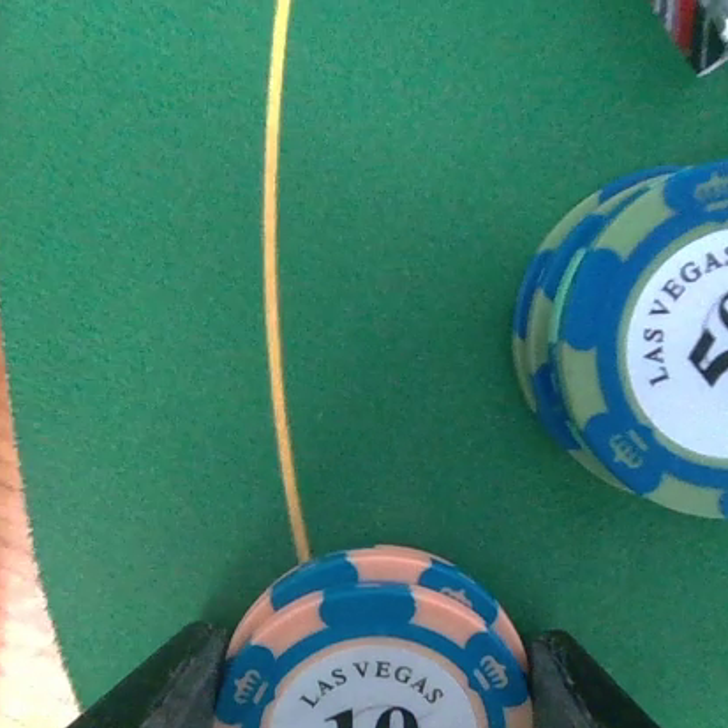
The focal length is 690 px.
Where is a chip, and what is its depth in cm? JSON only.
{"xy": [374, 709], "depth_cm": 8.1}
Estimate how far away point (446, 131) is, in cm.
8.5
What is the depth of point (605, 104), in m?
0.09
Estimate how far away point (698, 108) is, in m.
0.09
